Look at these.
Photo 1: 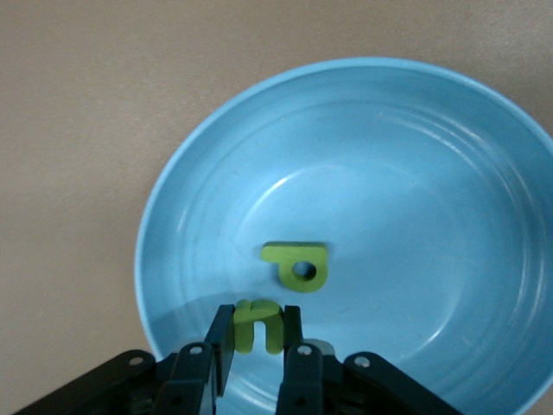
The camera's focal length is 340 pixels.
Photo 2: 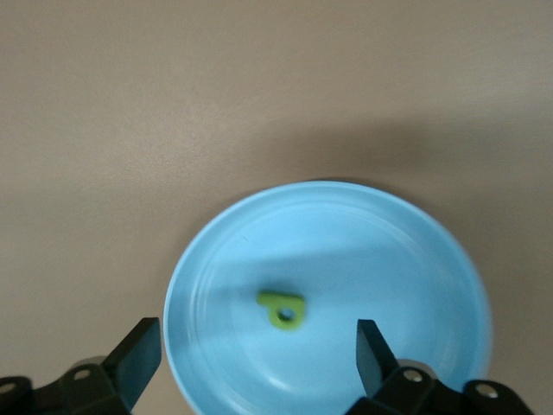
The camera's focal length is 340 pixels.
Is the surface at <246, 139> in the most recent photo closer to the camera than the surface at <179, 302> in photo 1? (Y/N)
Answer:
N
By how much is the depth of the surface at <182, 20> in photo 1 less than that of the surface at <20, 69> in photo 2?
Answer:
62 mm
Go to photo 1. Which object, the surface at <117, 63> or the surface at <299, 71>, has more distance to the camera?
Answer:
the surface at <117, 63>
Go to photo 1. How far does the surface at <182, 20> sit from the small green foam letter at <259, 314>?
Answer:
138 mm
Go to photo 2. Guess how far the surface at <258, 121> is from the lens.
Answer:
208 mm
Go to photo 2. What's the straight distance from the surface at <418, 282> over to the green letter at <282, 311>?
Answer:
89 mm
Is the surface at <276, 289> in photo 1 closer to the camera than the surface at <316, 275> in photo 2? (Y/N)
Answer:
Y
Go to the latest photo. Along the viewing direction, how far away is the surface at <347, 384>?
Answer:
233 mm
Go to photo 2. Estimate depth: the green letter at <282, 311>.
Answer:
222 mm
